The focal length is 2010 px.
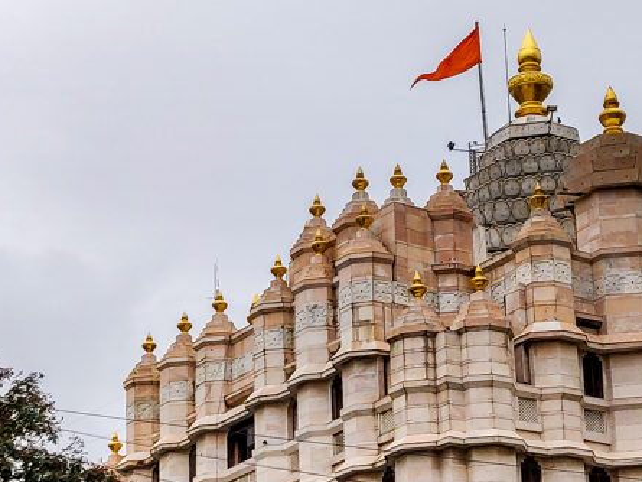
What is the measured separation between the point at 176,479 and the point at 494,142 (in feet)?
43.6

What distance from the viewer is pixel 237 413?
54.0 m

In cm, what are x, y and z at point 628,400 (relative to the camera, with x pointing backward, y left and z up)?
(-4911, -753, -390)

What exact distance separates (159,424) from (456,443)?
1370 centimetres

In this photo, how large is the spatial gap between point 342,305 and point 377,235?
2.76m

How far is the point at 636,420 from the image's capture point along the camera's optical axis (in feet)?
161

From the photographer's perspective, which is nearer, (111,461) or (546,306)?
(546,306)

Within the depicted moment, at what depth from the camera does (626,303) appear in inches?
1977

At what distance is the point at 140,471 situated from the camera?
57.6m

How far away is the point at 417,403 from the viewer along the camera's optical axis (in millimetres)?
47740

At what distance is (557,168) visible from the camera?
185 feet

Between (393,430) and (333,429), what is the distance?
246cm

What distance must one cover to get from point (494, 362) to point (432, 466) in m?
2.90

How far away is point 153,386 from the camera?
58963 mm

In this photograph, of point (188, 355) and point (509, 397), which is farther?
point (188, 355)

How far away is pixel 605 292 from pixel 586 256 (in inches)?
41.8

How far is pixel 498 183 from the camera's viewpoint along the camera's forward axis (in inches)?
2232

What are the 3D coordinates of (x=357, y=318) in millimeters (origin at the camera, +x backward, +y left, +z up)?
(-50245, -904, -1933)

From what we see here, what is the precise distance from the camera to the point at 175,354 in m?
57.3

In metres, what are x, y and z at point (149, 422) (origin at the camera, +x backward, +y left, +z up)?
(-58.46, 5.00, -5.28)
